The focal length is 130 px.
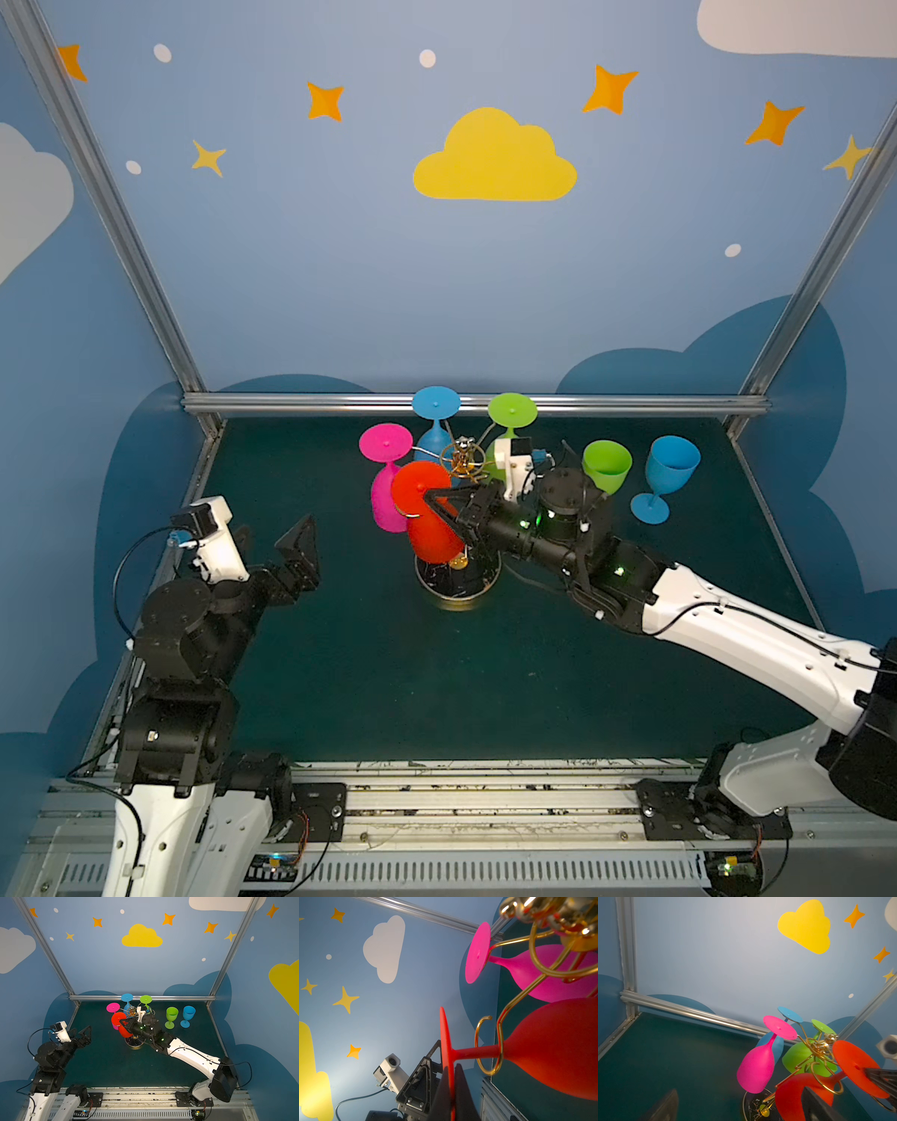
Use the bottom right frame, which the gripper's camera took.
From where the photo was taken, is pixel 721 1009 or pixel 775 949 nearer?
pixel 775 949

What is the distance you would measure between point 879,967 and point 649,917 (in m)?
1.011

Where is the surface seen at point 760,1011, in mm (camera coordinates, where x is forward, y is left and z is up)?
(687, -70, -19)

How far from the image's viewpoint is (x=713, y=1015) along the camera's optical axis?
601mm

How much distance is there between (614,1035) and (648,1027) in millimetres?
106

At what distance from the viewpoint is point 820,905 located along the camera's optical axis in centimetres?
51.1

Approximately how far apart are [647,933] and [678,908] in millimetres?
138

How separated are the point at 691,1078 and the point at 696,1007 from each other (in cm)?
31.5

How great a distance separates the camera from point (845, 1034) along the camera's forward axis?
85.7 centimetres

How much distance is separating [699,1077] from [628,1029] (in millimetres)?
325

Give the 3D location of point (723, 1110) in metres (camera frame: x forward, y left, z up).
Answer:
(0.354, 0.073, -0.289)

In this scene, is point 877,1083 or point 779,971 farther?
point 779,971

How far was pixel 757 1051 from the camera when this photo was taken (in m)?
0.273

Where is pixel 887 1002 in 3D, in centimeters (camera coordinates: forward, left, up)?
(73.9, -74.7, 3.1)

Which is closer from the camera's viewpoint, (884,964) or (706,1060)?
(706,1060)

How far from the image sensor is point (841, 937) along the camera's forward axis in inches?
22.92

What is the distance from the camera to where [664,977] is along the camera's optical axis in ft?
1.706

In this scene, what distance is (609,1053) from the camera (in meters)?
0.350

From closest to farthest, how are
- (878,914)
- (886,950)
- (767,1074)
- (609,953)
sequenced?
1. (767,1074)
2. (609,953)
3. (878,914)
4. (886,950)

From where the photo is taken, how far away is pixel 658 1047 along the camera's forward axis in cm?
43.4

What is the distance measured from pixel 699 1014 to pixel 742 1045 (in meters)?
0.253

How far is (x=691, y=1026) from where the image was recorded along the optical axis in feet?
1.933

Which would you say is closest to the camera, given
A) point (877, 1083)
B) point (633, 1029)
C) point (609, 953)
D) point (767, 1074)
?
point (877, 1083)
